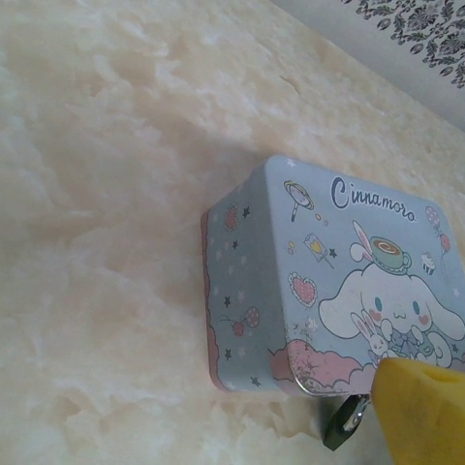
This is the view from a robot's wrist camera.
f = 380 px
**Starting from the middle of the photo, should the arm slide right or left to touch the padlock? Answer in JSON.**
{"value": "right"}

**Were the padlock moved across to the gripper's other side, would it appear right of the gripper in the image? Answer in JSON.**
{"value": "no"}

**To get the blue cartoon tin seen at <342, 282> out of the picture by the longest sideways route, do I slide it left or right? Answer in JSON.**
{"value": "left"}

